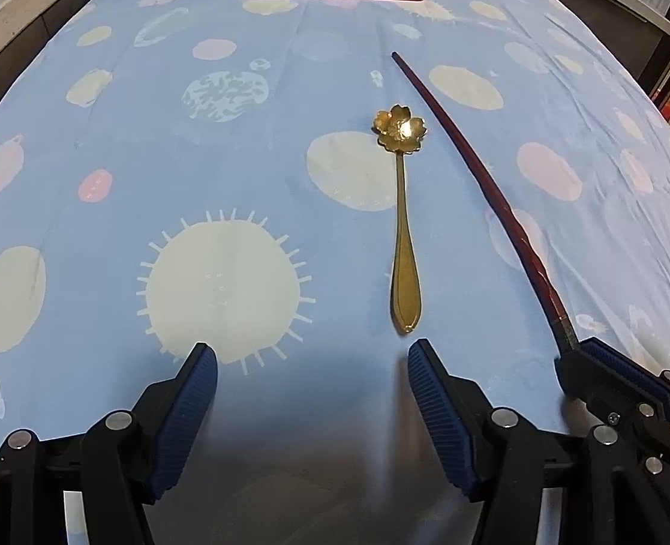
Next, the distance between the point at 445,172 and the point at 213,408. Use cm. The point at 445,172 and the point at 213,408 are 15 centimetres apart.
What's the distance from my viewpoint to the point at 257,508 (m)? The depth of the point at 257,508 is 0.10 metres.
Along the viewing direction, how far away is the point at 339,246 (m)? The range from the camera to the point at 339,246 is 0.15 metres.
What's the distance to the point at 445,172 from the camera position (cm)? The camera sees the point at 445,172 at a depth of 18 centimetres.
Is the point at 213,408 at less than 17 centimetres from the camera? Yes.
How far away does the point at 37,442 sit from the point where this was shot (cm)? The point at 37,442 appears at a camera distance of 6 centimetres.
